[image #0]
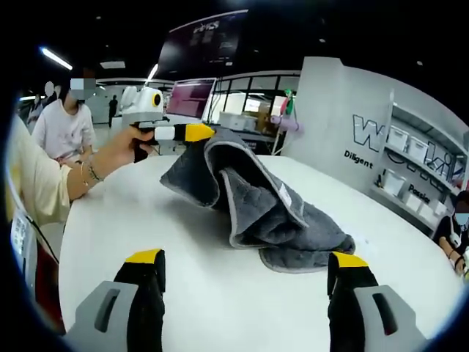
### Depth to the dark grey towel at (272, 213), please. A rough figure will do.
23 centimeters.

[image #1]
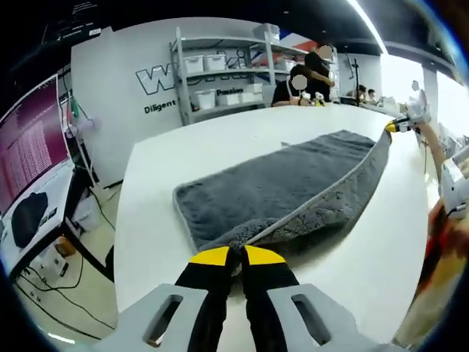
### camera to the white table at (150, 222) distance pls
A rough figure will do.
25 centimeters.

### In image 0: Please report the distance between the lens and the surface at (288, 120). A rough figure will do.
219 centimeters.

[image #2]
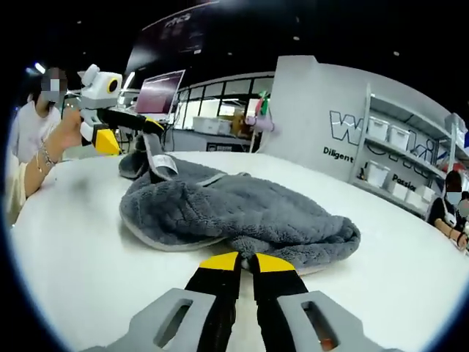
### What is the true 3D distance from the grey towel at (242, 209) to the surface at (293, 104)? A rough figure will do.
271 centimeters.

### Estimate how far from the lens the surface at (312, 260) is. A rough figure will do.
13 centimeters.

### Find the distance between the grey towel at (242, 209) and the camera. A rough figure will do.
16 centimeters.

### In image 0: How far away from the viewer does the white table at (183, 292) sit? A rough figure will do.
14 centimeters.

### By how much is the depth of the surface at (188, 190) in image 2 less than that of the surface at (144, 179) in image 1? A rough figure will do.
25 centimeters.

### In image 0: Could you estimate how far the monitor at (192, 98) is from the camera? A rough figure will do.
70 centimeters.

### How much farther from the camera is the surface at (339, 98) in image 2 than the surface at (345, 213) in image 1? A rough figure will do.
175 centimeters.

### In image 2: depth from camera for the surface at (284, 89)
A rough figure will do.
234 centimeters.

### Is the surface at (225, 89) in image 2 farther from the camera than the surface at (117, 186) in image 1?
Yes.

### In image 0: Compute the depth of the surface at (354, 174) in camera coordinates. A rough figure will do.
205 centimeters.

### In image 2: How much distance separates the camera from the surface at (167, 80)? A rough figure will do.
56 centimeters.

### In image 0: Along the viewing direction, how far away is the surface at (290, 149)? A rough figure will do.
268 centimeters.

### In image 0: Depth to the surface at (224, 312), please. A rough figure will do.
13 centimeters.

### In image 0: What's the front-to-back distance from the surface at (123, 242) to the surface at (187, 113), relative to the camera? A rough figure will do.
55 centimeters.

